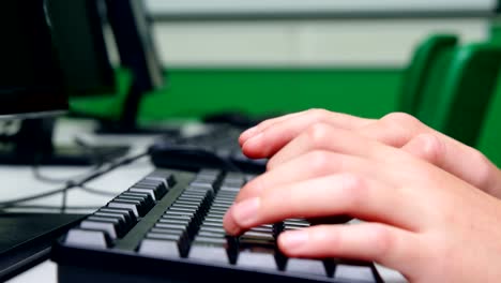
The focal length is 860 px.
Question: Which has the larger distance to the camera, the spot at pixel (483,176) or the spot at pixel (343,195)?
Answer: spot at pixel (483,176)

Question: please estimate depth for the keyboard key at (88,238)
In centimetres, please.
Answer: 34.3

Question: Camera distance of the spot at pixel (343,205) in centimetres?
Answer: 34.6

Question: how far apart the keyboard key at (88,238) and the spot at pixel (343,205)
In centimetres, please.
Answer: 10.2

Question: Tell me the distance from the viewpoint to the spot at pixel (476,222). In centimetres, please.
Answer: 35.7

